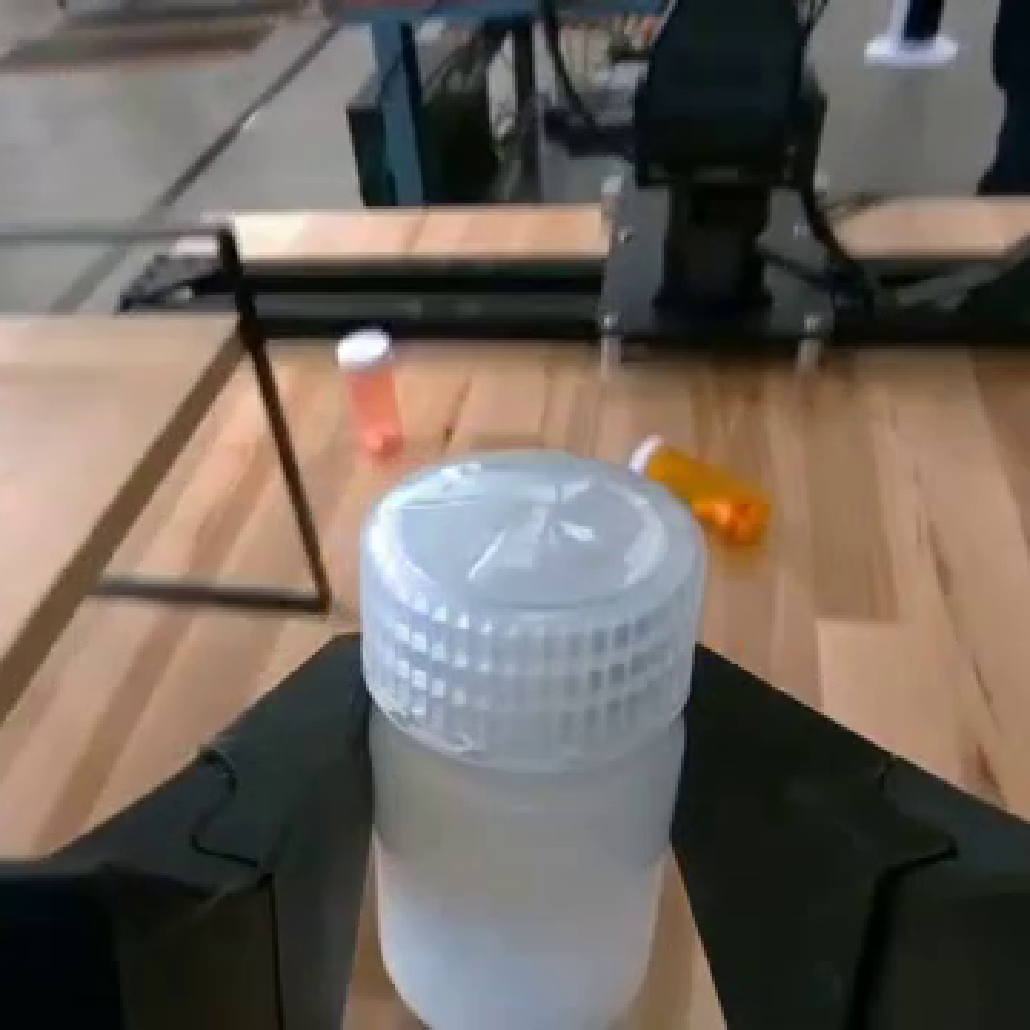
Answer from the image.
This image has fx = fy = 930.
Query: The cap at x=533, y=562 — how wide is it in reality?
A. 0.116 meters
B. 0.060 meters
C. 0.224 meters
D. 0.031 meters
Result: D.
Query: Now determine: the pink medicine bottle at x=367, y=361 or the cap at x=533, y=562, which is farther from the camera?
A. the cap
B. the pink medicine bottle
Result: B.
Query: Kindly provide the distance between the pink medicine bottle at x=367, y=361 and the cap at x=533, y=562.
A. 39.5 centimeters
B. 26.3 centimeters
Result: A.
